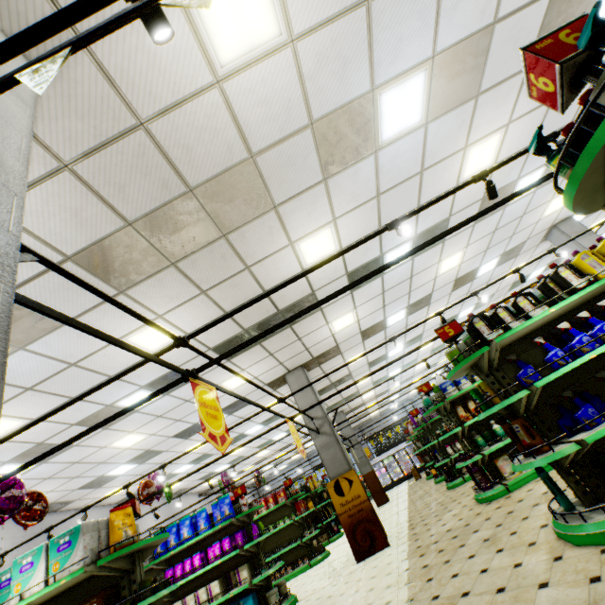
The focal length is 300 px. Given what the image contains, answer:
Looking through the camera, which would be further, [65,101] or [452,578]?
[452,578]

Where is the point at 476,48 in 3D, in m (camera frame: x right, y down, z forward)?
(2.33, -3.40, 4.05)

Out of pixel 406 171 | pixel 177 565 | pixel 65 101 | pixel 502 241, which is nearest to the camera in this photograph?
pixel 65 101

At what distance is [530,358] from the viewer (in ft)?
12.8

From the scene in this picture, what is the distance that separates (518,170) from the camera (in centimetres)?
666

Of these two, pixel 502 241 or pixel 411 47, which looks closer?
pixel 411 47

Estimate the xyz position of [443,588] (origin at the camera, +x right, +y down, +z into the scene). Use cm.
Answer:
(165, 334, 353)

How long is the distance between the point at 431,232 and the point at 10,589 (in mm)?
9190

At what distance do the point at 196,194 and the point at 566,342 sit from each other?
16.1 ft

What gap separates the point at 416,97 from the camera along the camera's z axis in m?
4.22

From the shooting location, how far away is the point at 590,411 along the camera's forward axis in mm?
3188

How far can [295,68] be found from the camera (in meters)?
3.32

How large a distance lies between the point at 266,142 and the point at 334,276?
3.49 metres

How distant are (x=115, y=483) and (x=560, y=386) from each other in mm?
13625

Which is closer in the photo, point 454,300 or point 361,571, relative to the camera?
point 361,571

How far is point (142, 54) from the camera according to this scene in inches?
107

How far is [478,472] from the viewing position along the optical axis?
6230mm

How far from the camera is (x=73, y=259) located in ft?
12.8

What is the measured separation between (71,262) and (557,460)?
20.5 feet

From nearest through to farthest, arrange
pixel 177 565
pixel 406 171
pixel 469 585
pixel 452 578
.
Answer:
pixel 469 585 < pixel 452 578 < pixel 406 171 < pixel 177 565

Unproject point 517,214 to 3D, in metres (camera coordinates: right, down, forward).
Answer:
(5.85, -2.41, 8.23)

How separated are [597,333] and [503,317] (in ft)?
2.98

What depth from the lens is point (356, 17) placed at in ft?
10.5
